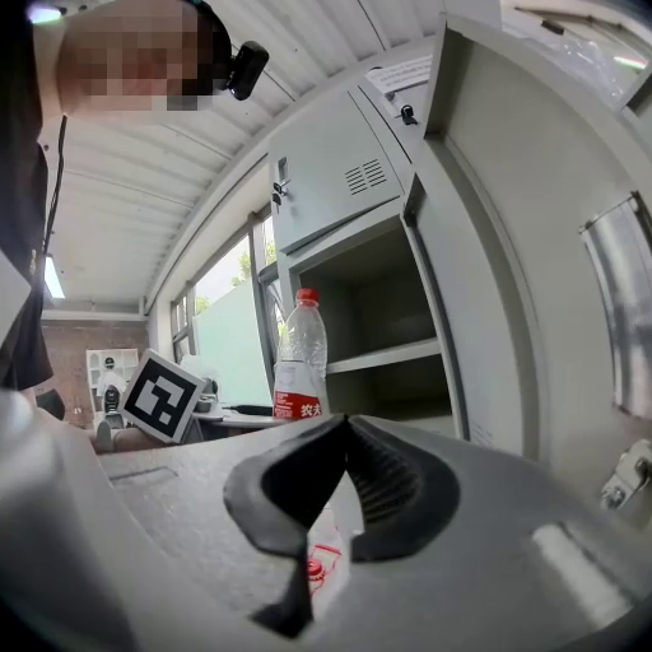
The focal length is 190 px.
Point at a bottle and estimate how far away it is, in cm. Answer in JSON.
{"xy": [301, 397], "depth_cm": 20.5}
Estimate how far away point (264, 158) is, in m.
1.154
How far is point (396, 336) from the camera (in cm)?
66.6
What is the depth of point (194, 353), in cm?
216.6
